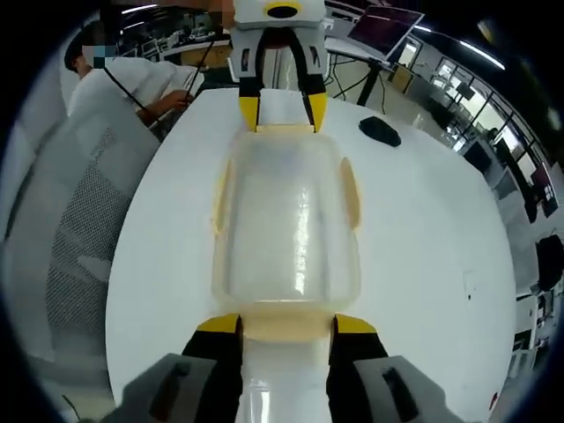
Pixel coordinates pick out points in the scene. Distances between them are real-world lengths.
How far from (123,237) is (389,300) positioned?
356 mm

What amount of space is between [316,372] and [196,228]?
0.691 ft

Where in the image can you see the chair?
(79, 219)

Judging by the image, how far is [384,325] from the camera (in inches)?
6.91

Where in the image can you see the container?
(286, 219)

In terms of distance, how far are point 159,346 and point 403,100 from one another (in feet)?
14.157

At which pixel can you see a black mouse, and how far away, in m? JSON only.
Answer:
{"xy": [381, 130], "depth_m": 0.315}

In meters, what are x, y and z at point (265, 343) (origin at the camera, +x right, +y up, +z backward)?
(-0.018, -0.118, -0.158)

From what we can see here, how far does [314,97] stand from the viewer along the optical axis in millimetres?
156

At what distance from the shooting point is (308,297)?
0.178 meters

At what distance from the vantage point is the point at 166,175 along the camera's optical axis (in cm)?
23.0

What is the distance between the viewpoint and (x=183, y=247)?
190 millimetres

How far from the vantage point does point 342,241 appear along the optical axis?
214 mm

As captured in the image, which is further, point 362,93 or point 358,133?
point 362,93

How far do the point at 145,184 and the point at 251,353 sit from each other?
268 mm

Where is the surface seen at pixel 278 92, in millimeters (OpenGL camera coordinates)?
(-13, 324, -371)

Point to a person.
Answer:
(132, 75)

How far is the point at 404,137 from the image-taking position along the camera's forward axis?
36.7 centimetres

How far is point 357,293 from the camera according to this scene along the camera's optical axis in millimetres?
190

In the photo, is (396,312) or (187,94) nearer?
(396,312)

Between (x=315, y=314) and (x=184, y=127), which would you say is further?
(x=184, y=127)
